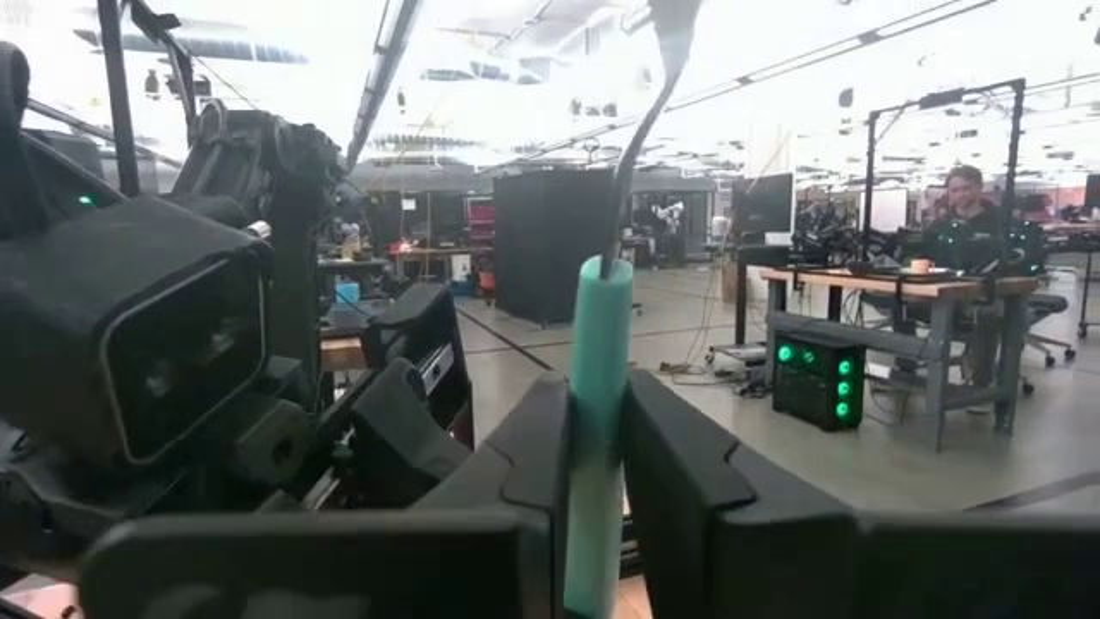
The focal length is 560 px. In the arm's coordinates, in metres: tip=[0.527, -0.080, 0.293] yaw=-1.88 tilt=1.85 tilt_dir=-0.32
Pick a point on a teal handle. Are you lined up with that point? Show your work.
Teal handle: pixel (597, 432)
Where the gripper would land, going straight down: (606, 575)
Gap right in the picture ≈ -0.002 m
Gap up in the picture ≈ -0.012 m, after correcting for the viewing angle (in raw pixels, the point is above the landing spot)
Picture right, in the arm's axes = (cos(yaw), sin(yaw)) = (cos(-1.88), sin(-1.88)) = (-0.304, -0.953)
Picture up, in the arm's axes = (-sin(yaw), cos(yaw)) = (0.953, -0.304)
Move = gap right × picture right + gap up × picture up = -0.002 × (-0.304, -0.953) + (-0.012) × (0.953, -0.304) = (-0.011, 0.006) m
Target = tip + move = (0.527, -0.080) + (-0.011, 0.006) = (0.516, -0.074) m
Length of the move = √((-0.011)² + 0.006²) = 0.013 m
Lined up (within 0.02 m)? 0.013 < 0.02, so yes
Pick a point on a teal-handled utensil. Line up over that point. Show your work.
Teal-handled utensil: pixel (600, 346)
Where the gripper would land, going straight down: (606, 575)
Gap right in the picture ≈ -0.002 m
Gap up in the picture ≈ -0.013 m, after correcting for the viewing angle (in raw pixels, the point is above the landing spot)
Picture right, in the arm's axes = (cos(yaw), sin(yaw)) = (cos(-1.88), sin(-1.88)) = (-0.304, -0.953)
Picture up, in the arm's axes = (-sin(yaw), cos(yaw)) = (0.953, -0.304)
Move = gap right × picture right + gap up × picture up = -0.002 × (-0.304, -0.953) + (-0.013) × (0.953, -0.304) = (-0.012, 0.006) m
Target = tip + move = (0.527, -0.080) + (-0.012, 0.006) = (0.515, -0.074) m
Length of the move = √((-0.012)² + 0.006²) = 0.013 m
Lined up before moving (within 0.02 m)? 0.013 < 0.02, so yes
